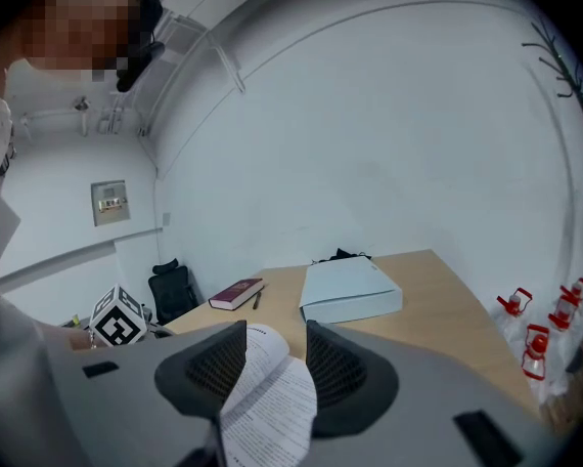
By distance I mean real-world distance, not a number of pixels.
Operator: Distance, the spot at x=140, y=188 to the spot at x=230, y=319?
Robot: Close to 219.9 cm.
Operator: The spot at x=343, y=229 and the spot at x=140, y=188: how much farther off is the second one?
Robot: Just about 68.8 cm.
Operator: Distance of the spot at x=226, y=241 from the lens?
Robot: Somewhere near 119.2 cm.
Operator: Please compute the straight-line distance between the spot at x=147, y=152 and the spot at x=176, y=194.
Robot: ~102.3 cm
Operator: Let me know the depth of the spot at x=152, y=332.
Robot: The depth is 17.4 cm.
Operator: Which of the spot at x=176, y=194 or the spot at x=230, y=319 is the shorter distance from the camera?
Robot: That would be the spot at x=230, y=319.
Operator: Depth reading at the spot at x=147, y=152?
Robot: 154.0 cm, roughly.
